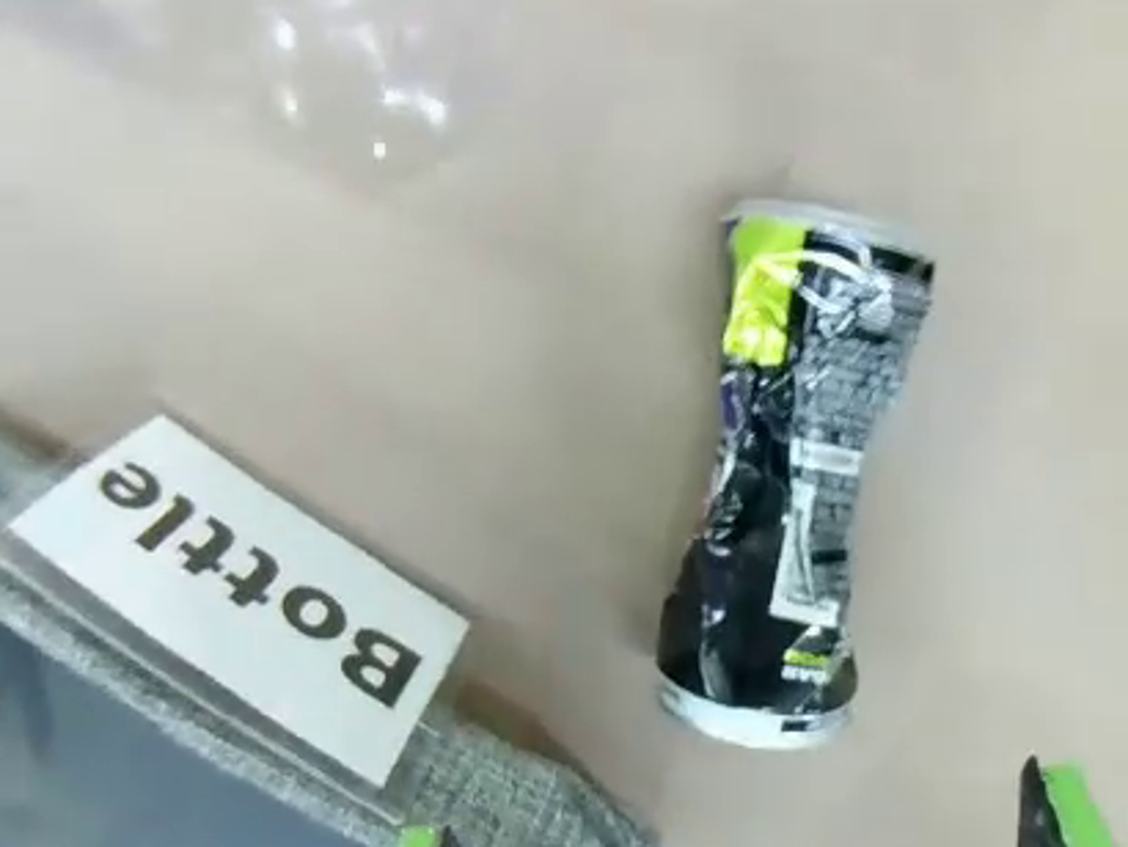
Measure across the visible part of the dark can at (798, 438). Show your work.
Real span ≈ 13.0 cm
Endpoints: (749, 746), (835, 211)
Apparent span = sqrt((835 - 749)^2 + (746 - 211)^2) = 542 px
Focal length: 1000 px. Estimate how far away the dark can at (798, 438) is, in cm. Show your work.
Distance = focal length * real span / apparent span = 1000 * 13.0 / 542 = 24.0 cm
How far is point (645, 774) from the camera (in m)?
0.301
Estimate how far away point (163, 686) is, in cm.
19.6
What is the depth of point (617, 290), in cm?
26.7
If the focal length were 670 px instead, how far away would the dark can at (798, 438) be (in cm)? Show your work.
Distance = focal length * real span / apparent span = 670 * 13.0 / 542 = 16.1 cm
